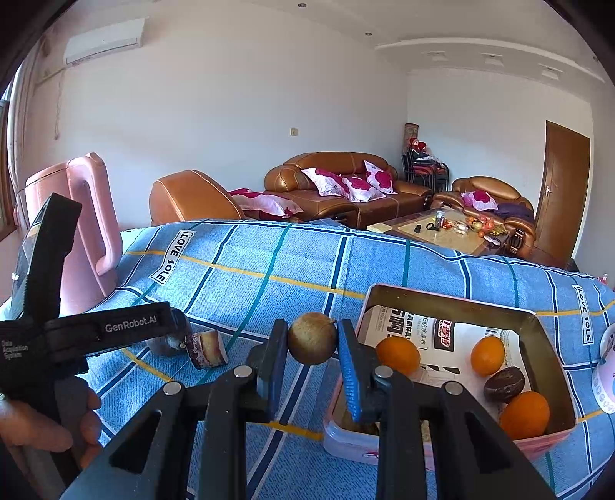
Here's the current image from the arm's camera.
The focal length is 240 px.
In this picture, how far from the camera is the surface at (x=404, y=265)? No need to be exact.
26 centimeters
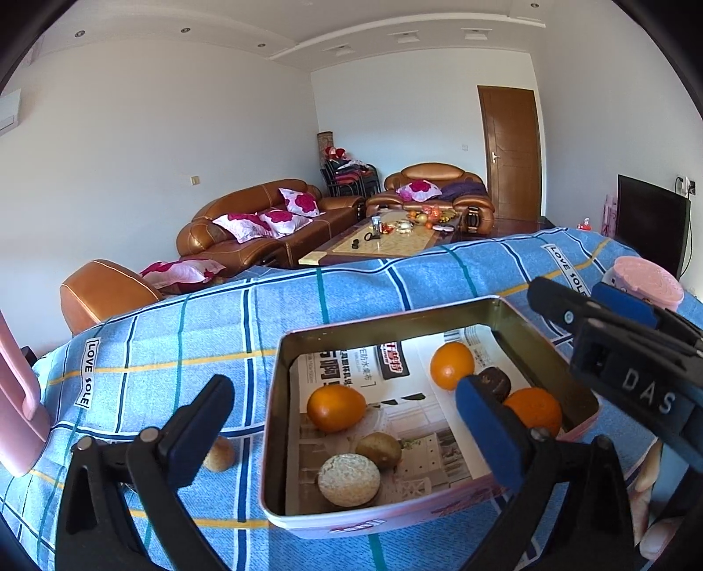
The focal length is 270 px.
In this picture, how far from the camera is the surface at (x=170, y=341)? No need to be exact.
24 centimeters
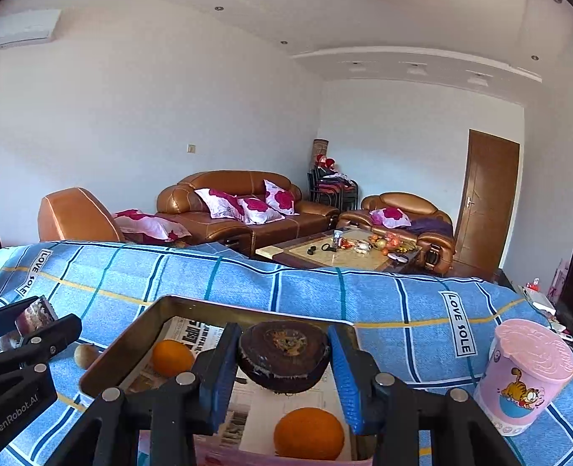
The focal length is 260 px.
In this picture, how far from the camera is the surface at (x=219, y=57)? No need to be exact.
251 centimeters
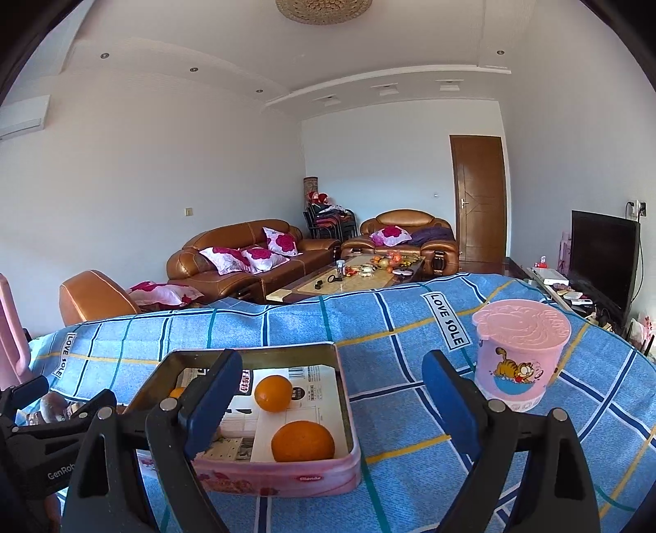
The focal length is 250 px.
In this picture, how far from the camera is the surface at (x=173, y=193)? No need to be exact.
218 centimeters
